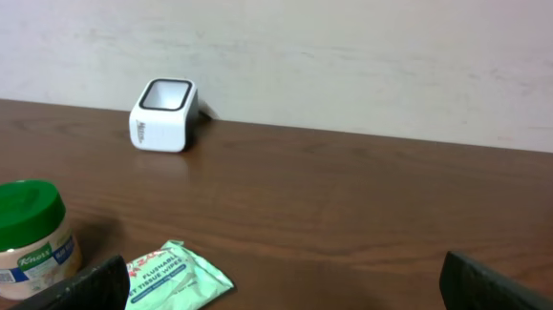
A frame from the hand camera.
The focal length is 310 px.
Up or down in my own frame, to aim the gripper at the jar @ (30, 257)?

down

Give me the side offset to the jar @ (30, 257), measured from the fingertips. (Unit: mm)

193 millimetres to the left

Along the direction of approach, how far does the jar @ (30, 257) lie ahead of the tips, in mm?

112 millimetres

